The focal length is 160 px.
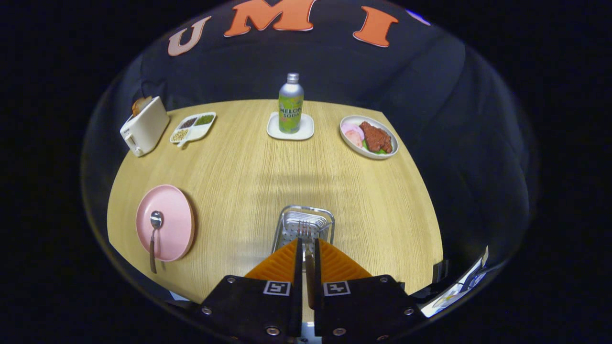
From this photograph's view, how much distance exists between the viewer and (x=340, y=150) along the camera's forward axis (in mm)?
429

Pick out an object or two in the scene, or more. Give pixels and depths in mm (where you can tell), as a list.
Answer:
- spoon [156, 220]
- wooden table [286, 166]: 377 mm
- white toaster [143, 126]
- wire cutlery holder [328, 220]
- divided snack dish [193, 127]: 409 mm
- soda bottle [290, 102]: 341 mm

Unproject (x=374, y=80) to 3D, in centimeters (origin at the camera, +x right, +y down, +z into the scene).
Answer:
(29.5, -51.3, 53.6)

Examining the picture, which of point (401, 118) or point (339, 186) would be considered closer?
point (339, 186)

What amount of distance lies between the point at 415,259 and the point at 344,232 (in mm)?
210

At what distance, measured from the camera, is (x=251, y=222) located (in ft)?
0.94

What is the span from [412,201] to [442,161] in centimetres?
37.1

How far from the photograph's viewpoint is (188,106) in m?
0.62

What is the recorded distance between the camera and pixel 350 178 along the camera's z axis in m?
0.38

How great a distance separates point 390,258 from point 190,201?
48.0cm

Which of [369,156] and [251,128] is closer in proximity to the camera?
[369,156]

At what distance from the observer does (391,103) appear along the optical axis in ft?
2.14

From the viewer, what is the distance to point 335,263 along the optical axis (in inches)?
3.78

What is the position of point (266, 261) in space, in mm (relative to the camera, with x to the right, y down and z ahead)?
(-32, 70, 96)

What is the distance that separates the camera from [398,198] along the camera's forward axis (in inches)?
14.03

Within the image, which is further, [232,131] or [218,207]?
[232,131]

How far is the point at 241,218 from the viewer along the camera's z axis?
28.9cm

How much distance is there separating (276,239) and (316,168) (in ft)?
0.70
